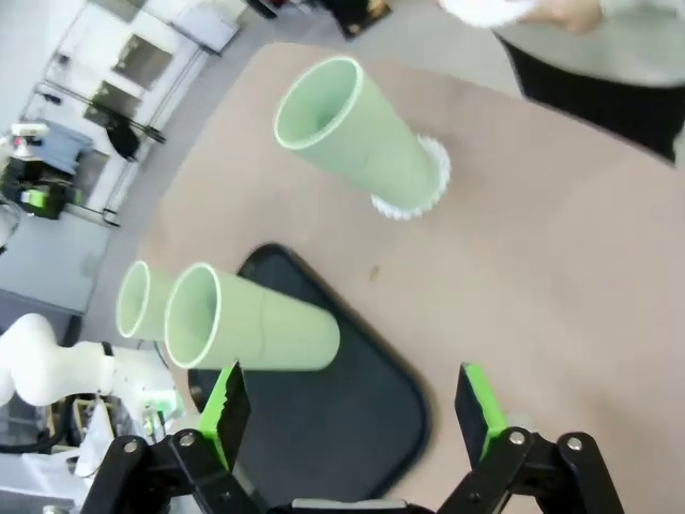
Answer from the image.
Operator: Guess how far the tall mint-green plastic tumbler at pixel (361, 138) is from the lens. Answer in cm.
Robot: The depth is 27.2 cm.
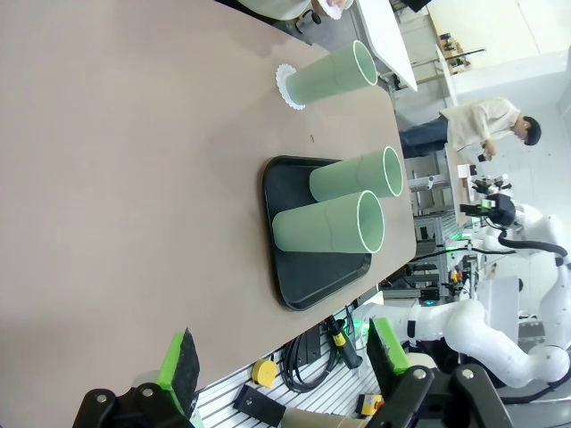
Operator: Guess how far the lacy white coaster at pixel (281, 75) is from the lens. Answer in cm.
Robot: The depth is 57.9 cm.
